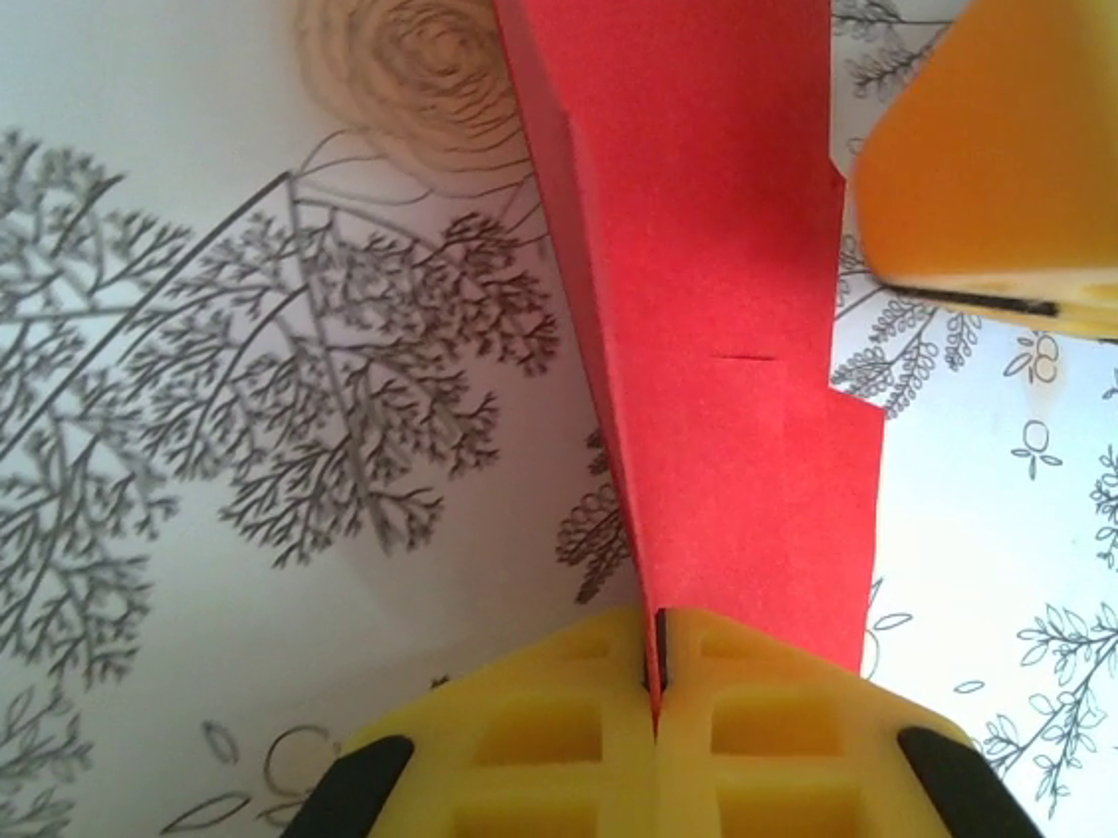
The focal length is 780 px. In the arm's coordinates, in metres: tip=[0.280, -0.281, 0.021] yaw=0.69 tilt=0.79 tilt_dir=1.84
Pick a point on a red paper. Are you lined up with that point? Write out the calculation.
Red paper: pixel (663, 14)
Where the gripper would land if lowered vertically: (635, 641)
Offset right in the picture ≈ 0.003 m
Offset up in the picture ≈ 0.091 m
Picture right, in the arm's axes = (cos(yaw), sin(yaw)) = (cos(0.69), sin(0.69)) = (0.771, 0.637)
Picture up, in the arm's axes = (-sin(yaw), cos(yaw)) = (-0.637, 0.771)
Move = offset right · picture right + offset up · picture up = 0.003 · (0.771, 0.637) + 0.091 · (-0.637, 0.771) = (-0.056, 0.072) m
Goal = tip + move = (0.280, -0.281) + (-0.056, 0.072) = (0.224, -0.209) m
Length of the move = √((-0.056)² + 0.072²) = 0.091 m
Lined up (within 0.02 m)? 0.091 ≥ 0.02, so no
